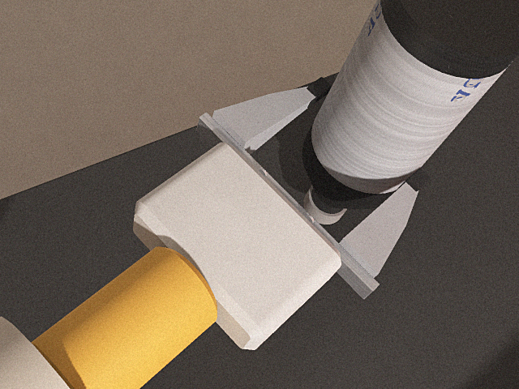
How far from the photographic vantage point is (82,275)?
0.488 metres

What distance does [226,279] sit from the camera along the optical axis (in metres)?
0.295

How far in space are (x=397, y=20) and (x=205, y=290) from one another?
145mm

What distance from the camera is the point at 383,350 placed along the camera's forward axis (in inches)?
18.20

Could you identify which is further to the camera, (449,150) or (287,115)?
(449,150)

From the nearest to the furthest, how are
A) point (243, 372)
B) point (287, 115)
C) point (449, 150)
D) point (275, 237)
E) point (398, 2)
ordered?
point (398, 2) < point (275, 237) < point (287, 115) < point (243, 372) < point (449, 150)

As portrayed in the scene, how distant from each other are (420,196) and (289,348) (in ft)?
0.494

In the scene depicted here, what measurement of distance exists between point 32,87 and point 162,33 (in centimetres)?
29.9

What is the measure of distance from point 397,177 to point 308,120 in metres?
0.162

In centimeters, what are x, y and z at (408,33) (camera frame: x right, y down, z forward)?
(6.4, -7.0, 28.1)

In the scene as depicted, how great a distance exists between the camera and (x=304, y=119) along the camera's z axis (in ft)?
1.687

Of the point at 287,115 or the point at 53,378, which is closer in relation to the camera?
the point at 53,378

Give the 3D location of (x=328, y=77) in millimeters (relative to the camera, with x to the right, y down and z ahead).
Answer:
(55, -95, 524)

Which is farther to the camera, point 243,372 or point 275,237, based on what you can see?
point 243,372

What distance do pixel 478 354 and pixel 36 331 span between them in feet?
1.052

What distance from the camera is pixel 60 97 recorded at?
1364 mm

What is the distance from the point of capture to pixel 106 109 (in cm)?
135.1

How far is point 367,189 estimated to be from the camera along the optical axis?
375 millimetres

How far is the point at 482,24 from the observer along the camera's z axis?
283 mm

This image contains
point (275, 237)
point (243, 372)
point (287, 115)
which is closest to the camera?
point (275, 237)

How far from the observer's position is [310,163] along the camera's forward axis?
393 millimetres

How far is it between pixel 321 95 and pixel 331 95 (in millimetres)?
18

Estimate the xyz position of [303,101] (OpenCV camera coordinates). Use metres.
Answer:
(0.025, -0.053, 0.369)
